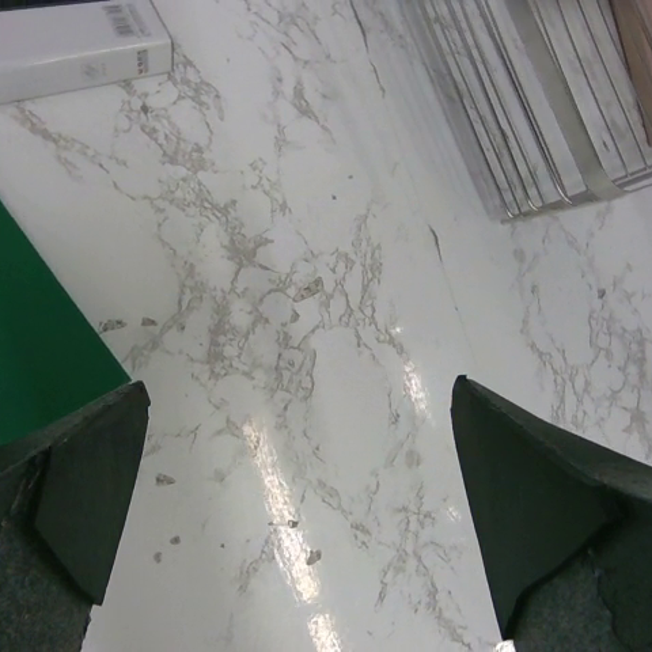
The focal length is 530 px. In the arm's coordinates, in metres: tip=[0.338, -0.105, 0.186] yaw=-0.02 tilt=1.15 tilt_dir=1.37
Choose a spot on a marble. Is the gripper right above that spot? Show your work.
Marble: at (262, 220)
Going straight down, the gripper lands at: (190, 425)
Gap right in the picture ≈ 0.040 m
Gap up in the picture ≈ 0.132 m
Picture right, in the arm's axes = (cos(yaw), sin(yaw)) = (cos(-0.02), sin(-0.02)) = (1.000, -0.020)
Picture up, in the arm's axes = (-sin(yaw), cos(yaw)) = (0.020, 1.000)
Move = gap right · picture right + gap up · picture up = 0.040 · (1.000, -0.020) + 0.132 · (0.020, 1.000) = (0.043, 0.131) m
Goal = tip + move = (0.338, -0.105) + (0.043, 0.131) = (0.381, 0.026) m
Distance to move = √(0.043² + 0.131²) = 0.138 m
Lined up (within 0.02 m)? 0.138 ≥ 0.02, so no
